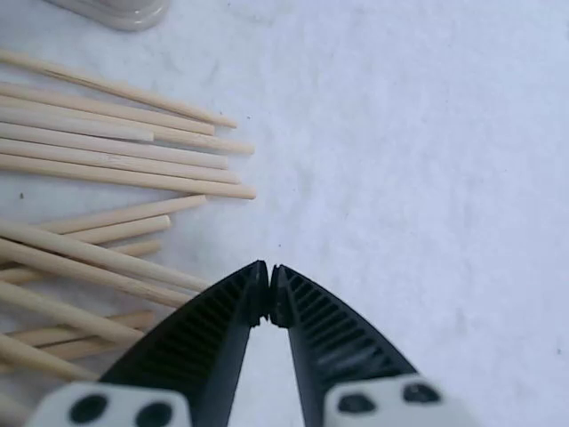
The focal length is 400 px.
Give me the range from the camera to the chopsticks at (115, 159).
=> Roughly 14.9cm.
What is the depth value of pixel (219, 246)?
=> I'd say 15.9cm.
Tell me the distance from the viewpoint to pixel (420, 37).
=> Pixel (420, 37) sits about 22.1cm away.
Any idea how far pixel (105, 329) is from the chopsticks at (115, 159)?
=> 6.0cm
how far apart pixel (441, 407) and pixel (420, 37)
=> They're about 20.3cm apart.
Pixel (172, 40) is how far from the camera?
=> About 17.3cm from the camera.
